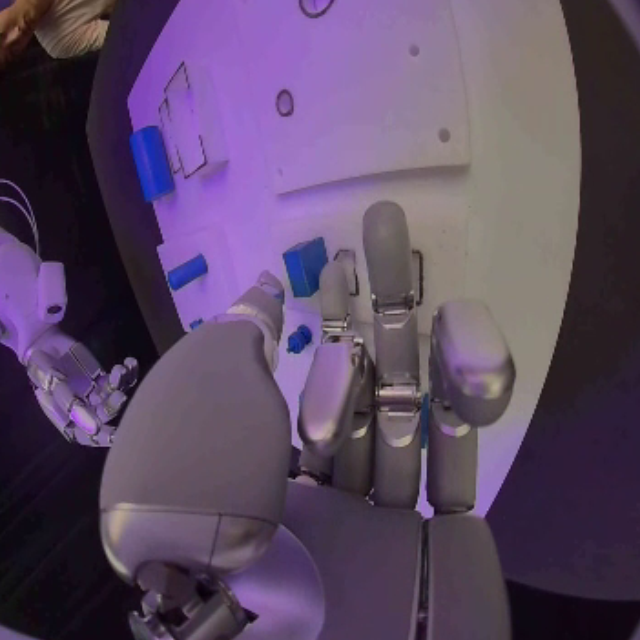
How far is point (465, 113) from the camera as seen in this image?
79 millimetres

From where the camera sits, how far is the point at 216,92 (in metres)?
0.142

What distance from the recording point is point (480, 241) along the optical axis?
0.328 feet

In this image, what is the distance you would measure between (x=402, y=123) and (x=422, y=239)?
43mm

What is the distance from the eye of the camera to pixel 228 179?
0.171 metres

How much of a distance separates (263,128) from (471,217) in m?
0.119

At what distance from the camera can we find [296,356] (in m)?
0.213

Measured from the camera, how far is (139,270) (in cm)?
41.0

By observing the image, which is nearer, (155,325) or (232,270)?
(232,270)

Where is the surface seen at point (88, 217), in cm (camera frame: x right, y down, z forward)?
(-63.5, -24.5, 47.5)

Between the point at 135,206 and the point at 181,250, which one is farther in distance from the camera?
the point at 135,206

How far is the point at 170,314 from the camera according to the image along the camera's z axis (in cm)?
38.3

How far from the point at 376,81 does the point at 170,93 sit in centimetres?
16.3

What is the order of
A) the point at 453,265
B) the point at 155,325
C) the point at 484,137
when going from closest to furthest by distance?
the point at 484,137, the point at 453,265, the point at 155,325

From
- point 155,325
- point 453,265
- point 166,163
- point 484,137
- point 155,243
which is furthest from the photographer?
point 155,325

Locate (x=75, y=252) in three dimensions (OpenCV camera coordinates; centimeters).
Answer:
(-66.9, -16.6, 46.3)

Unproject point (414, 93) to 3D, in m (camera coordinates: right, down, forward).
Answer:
(0.041, -0.076, 0.085)

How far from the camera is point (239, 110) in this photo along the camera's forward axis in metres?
0.140

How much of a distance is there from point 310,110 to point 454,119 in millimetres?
70

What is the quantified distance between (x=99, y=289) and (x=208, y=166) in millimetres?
658

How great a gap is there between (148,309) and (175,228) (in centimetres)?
32.4

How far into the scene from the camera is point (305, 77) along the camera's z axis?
0.105m

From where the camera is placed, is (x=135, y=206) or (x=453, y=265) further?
(x=135, y=206)
